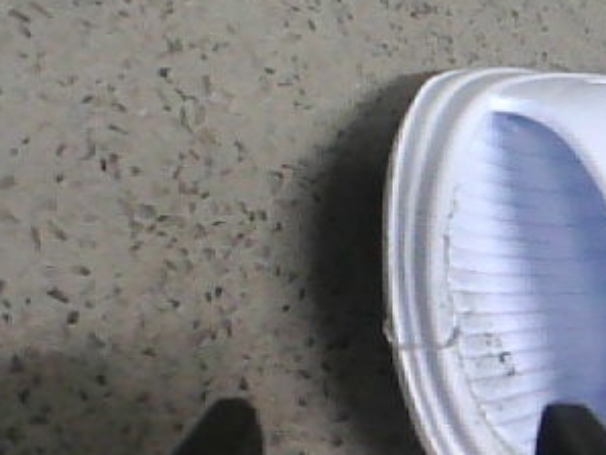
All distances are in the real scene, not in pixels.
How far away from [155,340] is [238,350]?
1.7 centimetres

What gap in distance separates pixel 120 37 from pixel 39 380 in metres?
0.063

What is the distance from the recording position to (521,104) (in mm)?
208

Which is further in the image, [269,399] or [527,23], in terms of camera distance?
[527,23]

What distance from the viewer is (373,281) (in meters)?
0.207

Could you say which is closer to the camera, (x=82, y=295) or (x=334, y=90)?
(x=82, y=295)

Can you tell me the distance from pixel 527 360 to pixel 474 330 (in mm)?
19

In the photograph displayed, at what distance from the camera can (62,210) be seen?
168mm

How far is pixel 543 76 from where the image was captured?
0.225 m

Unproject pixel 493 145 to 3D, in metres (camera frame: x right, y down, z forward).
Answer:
(0.040, -0.017, 0.207)

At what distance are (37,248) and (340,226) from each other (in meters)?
0.064

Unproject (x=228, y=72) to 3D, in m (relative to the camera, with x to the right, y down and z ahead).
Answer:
(-0.014, -0.030, 0.197)

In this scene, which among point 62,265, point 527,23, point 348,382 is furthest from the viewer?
point 527,23

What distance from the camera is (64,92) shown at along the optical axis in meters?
0.174

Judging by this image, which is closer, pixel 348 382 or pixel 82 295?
pixel 82 295

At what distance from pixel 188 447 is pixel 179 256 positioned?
0.083m

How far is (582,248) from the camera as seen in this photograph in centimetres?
20.7

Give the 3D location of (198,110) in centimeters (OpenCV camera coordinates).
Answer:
(-1.9, -2.2, 19.0)

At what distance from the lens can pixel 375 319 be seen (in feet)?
0.670

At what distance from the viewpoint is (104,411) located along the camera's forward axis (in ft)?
0.538

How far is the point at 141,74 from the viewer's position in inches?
7.27

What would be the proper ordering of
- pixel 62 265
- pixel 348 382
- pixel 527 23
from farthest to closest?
pixel 527 23 → pixel 348 382 → pixel 62 265

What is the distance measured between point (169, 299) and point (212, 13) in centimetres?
5.9
